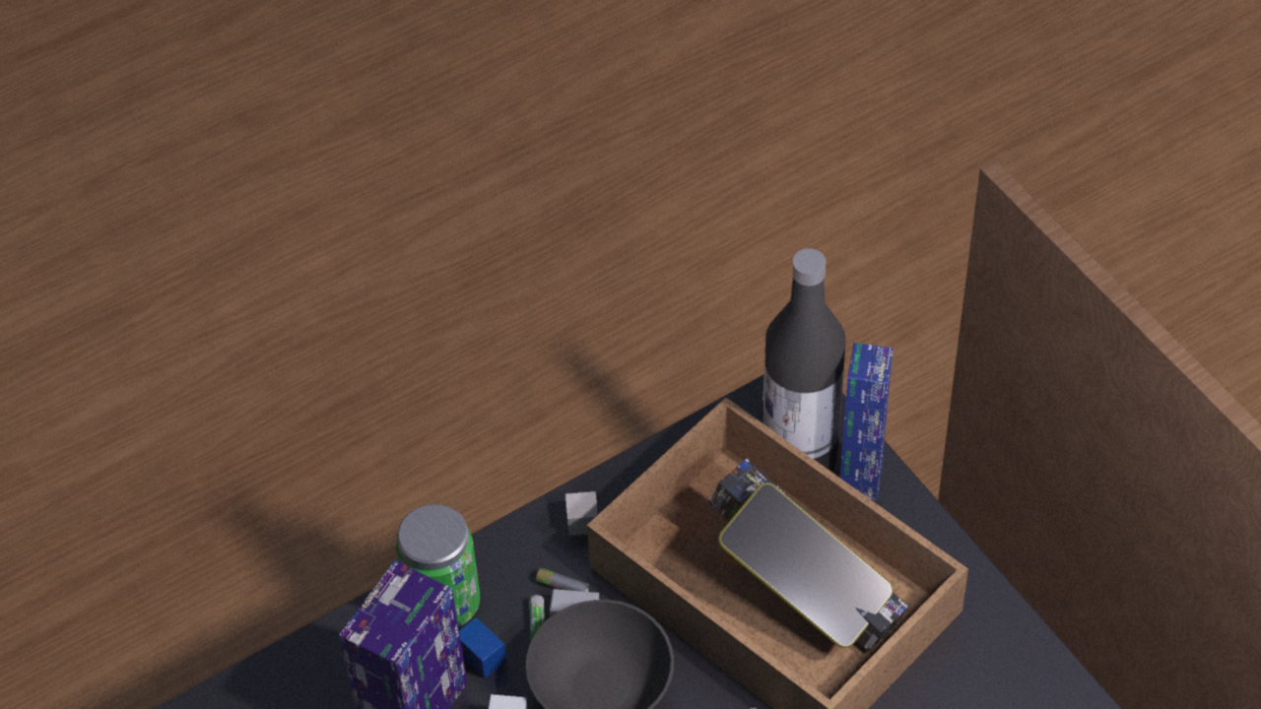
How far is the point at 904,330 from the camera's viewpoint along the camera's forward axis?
379.6cm

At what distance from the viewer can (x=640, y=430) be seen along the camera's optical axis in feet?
12.13

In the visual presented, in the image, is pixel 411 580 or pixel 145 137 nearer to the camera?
pixel 411 580

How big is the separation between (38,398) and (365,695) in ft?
5.34

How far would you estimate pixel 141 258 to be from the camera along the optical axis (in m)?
3.92

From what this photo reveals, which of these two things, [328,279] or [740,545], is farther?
[328,279]

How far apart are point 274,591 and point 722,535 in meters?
1.35

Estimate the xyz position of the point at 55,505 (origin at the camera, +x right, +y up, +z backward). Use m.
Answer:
(-0.830, -0.218, -3.645)

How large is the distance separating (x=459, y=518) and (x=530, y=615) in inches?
5.23

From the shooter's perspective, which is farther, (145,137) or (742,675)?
(145,137)

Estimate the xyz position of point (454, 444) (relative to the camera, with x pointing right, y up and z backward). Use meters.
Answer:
(-0.257, -0.132, -3.691)

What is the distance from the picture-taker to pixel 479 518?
3612mm

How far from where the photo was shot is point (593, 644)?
7.846 ft

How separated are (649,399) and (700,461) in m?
1.23

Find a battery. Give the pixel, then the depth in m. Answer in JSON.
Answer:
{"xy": [561, 581], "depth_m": 2.430}

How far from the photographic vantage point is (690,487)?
8.218ft

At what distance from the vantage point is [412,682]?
88.61 inches

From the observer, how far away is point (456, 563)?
2.34 metres

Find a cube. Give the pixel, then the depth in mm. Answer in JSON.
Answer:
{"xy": [580, 511], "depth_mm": 2460}
